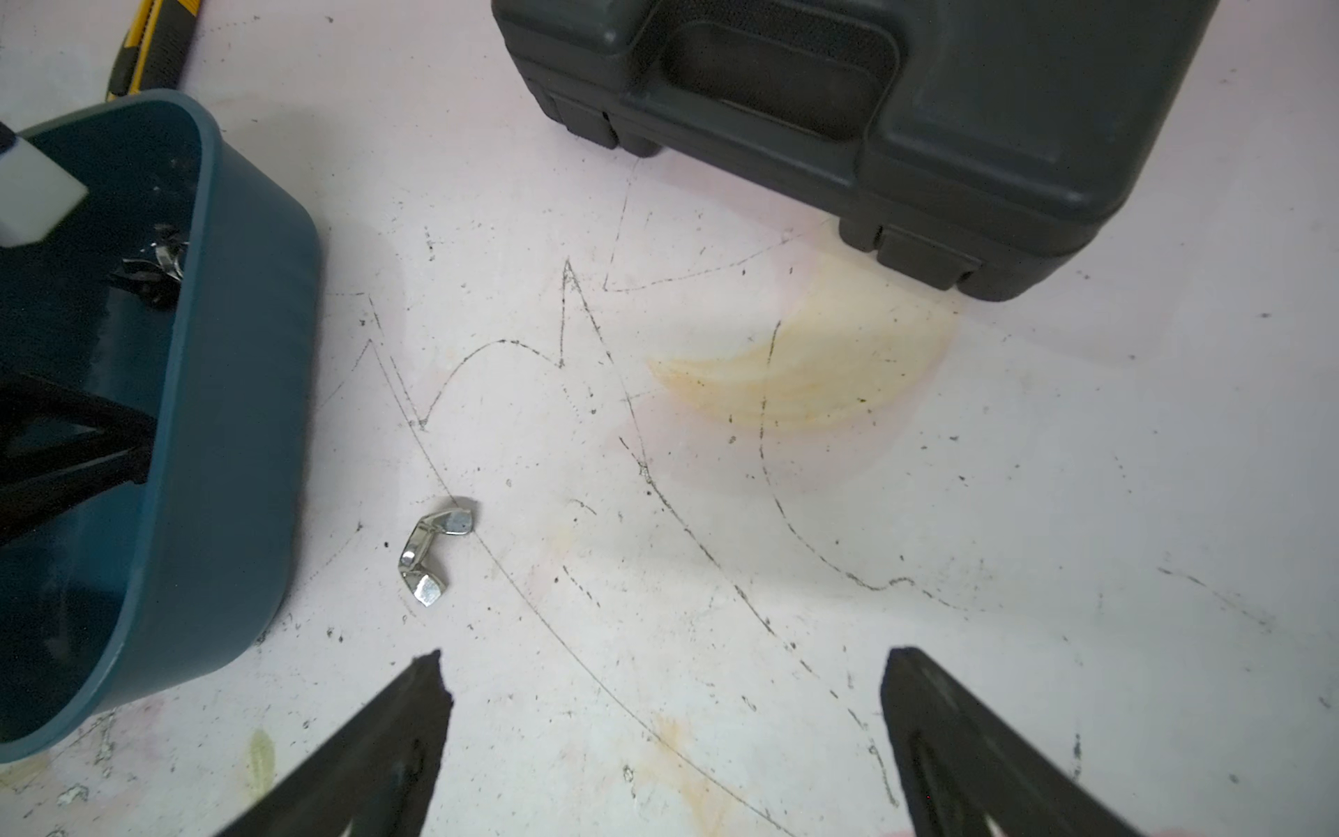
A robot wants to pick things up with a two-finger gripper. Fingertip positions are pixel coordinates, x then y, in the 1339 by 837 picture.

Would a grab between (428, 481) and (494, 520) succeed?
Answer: No

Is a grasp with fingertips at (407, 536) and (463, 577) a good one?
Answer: Yes

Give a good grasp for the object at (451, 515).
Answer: [[404, 531], [471, 571]]

